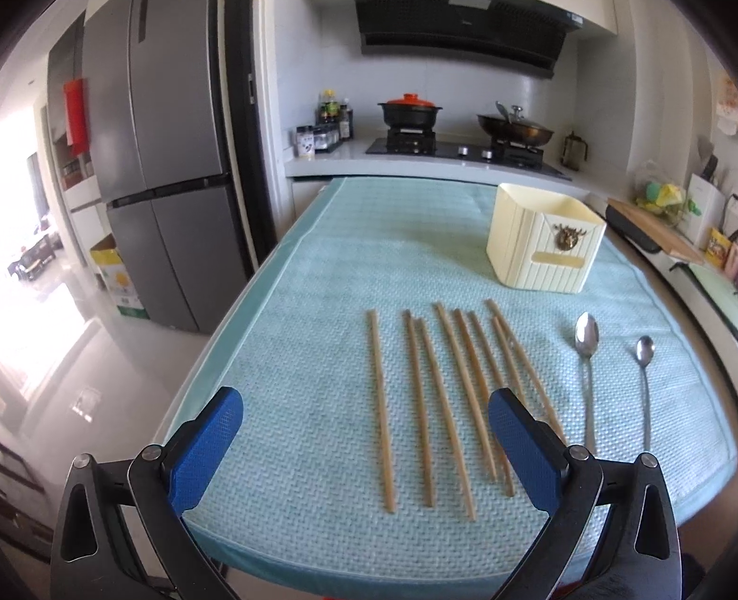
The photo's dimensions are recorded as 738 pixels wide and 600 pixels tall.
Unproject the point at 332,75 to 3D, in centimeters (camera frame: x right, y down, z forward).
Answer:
(-16.5, -103.9, 104.6)

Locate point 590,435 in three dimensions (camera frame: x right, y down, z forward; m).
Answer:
(0.219, 0.131, 0.201)

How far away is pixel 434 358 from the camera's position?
0.29 m

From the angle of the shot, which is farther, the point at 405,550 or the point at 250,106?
the point at 250,106

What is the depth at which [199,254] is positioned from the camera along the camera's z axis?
1007 millimetres

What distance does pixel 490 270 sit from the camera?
428 millimetres

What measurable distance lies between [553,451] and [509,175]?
0.89 m

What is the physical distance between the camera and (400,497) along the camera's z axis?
183 millimetres

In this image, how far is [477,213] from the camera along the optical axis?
24.33 inches

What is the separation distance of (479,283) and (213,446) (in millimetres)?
390

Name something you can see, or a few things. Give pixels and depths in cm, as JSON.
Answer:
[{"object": "cream holder", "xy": [547, 240], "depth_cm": 33.3}, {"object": "chopsticks", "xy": [443, 400], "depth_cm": 25.1}]

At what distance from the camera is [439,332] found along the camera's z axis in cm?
32.4

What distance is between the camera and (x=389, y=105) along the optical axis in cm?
88.6

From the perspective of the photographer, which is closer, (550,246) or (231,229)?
(550,246)

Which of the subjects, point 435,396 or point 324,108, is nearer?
point 435,396

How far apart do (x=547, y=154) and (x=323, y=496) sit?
158.2 centimetres

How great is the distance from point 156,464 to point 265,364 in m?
0.24

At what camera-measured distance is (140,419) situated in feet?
3.08
